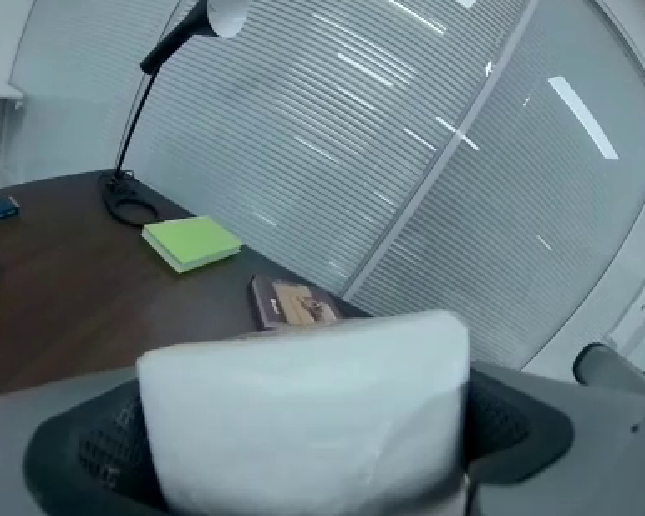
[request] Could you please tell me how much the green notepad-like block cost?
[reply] I'm afraid I can't tell its price from the photo.
[request] Please tell me whether the surface at (96, 194) or the surface at (527, 167) is farther from the camera. Reply in plain English.
[reply] That would be the surface at (527, 167).
[request] distance from camera to the surface at (301, 214)? Use centimeters. Reply in plain English.
[reply] It's 83.9 cm away.
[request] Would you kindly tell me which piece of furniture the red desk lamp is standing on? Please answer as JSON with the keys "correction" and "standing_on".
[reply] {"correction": "The lamp is black, not red.", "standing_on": "a dark brown desk"}
[request] ok so the surface at (274, 121) and the spot at (306, 423), which one is further away from the camera in this shot
Reply in plain English.
[reply] I'd go with the surface at (274, 121).
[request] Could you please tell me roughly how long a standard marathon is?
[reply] About 42.2 kilometres.
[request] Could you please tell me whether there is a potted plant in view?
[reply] No, there is no potted plant in view.
